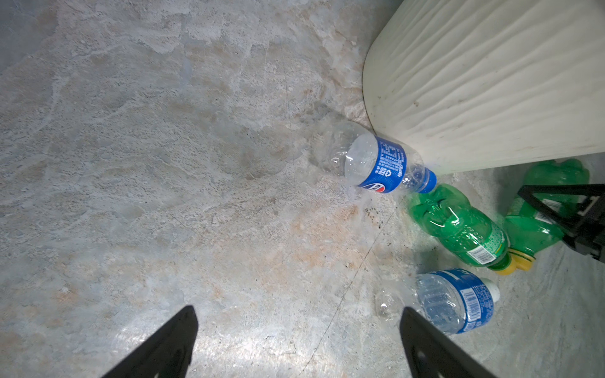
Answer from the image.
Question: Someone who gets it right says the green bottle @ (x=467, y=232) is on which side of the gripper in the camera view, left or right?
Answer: Right

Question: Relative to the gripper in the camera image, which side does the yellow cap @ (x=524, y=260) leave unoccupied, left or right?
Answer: Left

